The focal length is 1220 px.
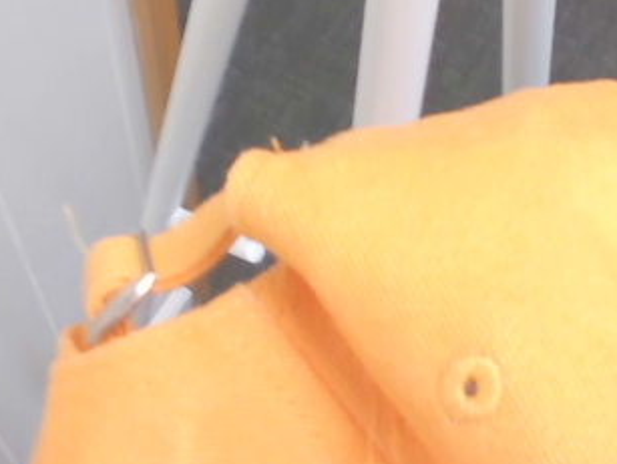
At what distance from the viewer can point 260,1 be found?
5.215 feet

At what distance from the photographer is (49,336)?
1.105 metres

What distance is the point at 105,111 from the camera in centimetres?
96.9

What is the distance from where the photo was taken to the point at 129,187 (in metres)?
1.096

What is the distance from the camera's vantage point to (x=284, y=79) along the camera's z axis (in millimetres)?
1544

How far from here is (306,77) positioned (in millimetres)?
1547

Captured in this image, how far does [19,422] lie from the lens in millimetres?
1154

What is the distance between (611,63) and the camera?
1613 mm
